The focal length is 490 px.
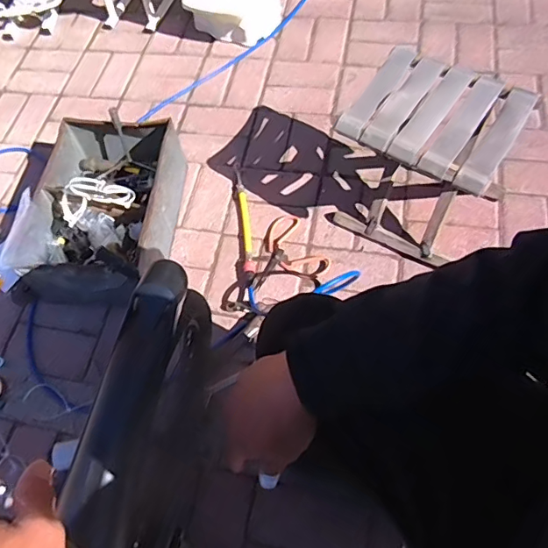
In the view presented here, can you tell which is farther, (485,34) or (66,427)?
(485,34)

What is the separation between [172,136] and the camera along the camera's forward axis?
106.7 centimetres

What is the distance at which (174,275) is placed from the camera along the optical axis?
552mm

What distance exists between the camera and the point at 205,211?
117.6 cm

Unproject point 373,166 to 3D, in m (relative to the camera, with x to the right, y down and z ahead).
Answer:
(0.235, -0.260, 1.191)

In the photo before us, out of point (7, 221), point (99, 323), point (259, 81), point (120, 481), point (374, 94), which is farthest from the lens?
point (259, 81)

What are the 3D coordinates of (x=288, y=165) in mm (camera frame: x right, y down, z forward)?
(33, -270, 1215)

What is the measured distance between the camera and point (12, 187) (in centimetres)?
123.6

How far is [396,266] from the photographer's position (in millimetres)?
1077

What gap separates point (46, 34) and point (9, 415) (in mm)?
1194

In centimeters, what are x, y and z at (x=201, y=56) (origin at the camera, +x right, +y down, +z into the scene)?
(-21.6, -64.2, 142.1)

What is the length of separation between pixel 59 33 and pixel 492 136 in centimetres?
133.7

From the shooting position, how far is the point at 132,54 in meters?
1.454

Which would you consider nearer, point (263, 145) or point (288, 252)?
point (288, 252)

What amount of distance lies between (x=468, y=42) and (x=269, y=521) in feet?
4.197

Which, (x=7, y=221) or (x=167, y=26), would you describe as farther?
(x=167, y=26)

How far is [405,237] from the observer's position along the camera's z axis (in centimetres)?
110.5

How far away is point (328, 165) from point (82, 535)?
961mm

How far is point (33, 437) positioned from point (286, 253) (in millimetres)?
637

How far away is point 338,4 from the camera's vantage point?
1499mm

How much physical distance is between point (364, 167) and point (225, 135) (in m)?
0.367

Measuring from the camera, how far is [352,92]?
52.14 inches

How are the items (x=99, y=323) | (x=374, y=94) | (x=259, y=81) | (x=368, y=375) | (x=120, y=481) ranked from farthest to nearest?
(x=259, y=81) → (x=99, y=323) → (x=374, y=94) → (x=120, y=481) → (x=368, y=375)
